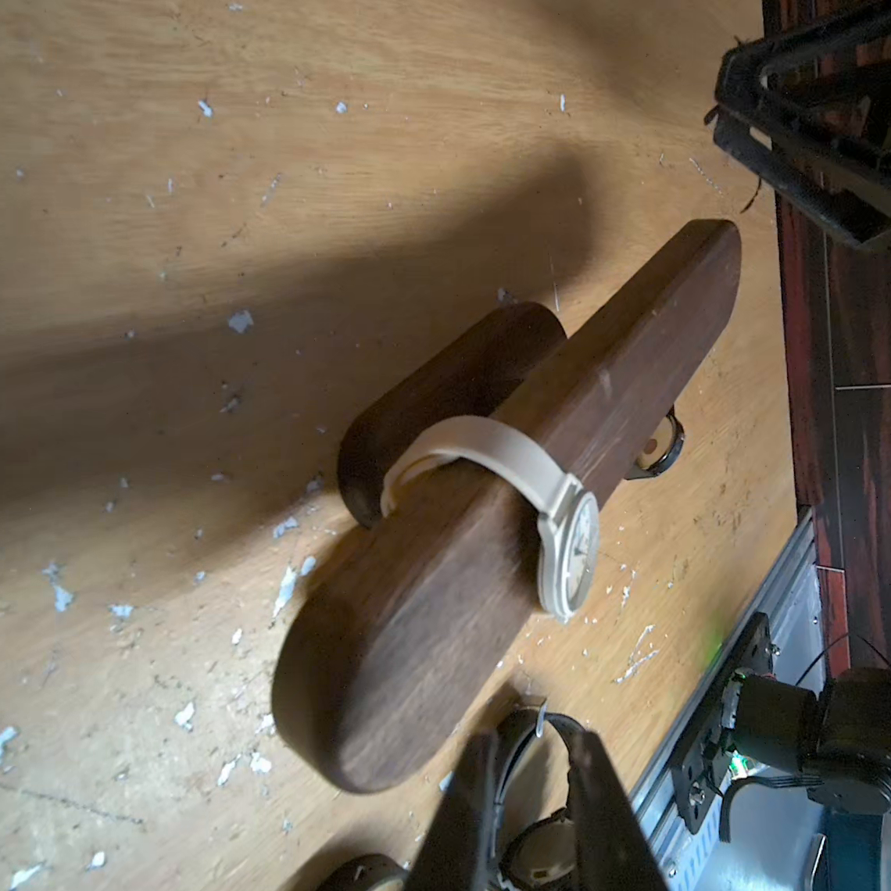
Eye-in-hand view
Do we move right or left to line up with the white watch at (471, 438)?
Answer:
Left
At what distance from the camera does the white watch at (471, 438) appear?
Answer:
About 131 mm
